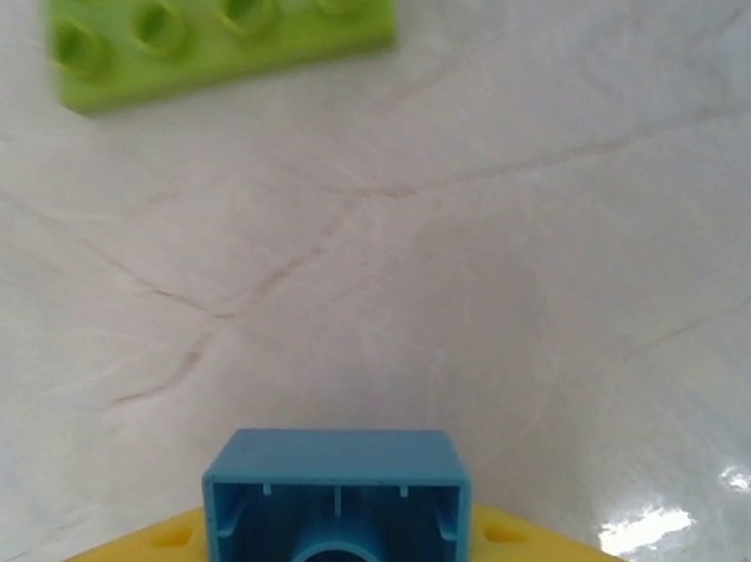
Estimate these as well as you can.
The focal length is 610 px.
Against the lime green lego at column 154, row 14, is the blue brick at column 339, row 528 farther from or nearer to the camera? Reply farther or closer.

closer

So in this shot, is the lime green lego at column 154, row 14 right or left of the blue brick at column 339, row 528?

left

If someone slid the lime green lego at column 154, row 14 over to the blue brick at column 339, row 528, would it travel up or down in the frame?

down

